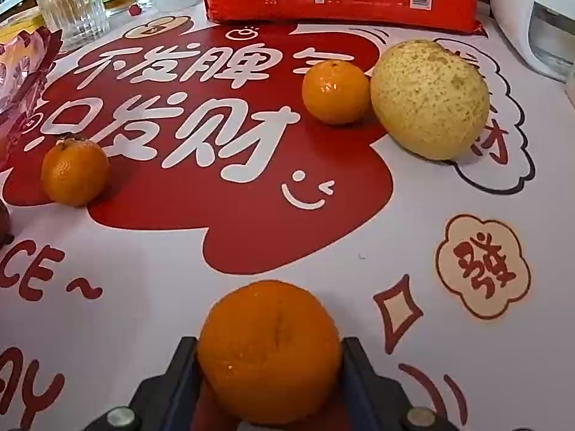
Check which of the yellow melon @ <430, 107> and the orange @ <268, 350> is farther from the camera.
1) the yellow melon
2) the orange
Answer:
1
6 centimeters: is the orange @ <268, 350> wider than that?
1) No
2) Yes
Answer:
1
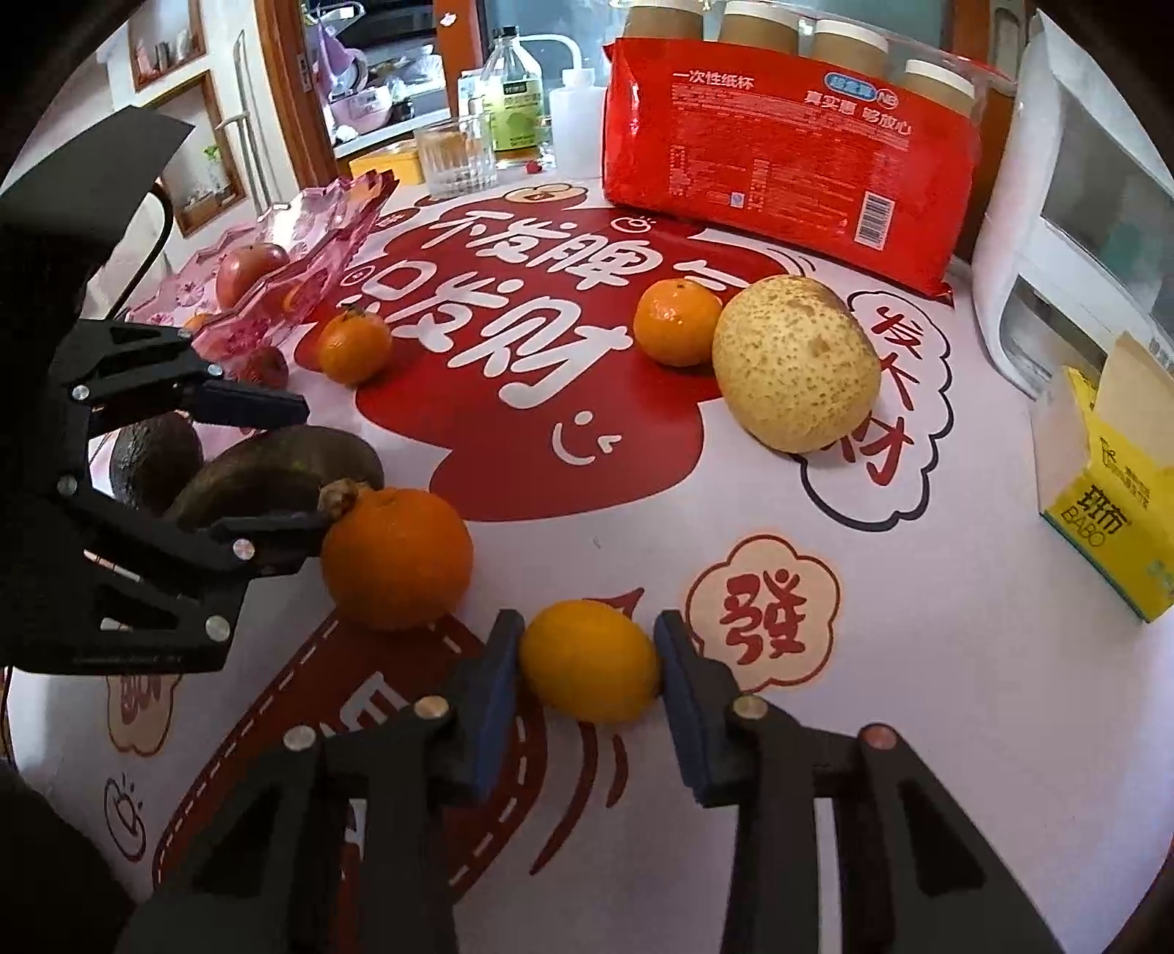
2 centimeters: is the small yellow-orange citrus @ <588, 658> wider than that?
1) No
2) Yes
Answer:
2
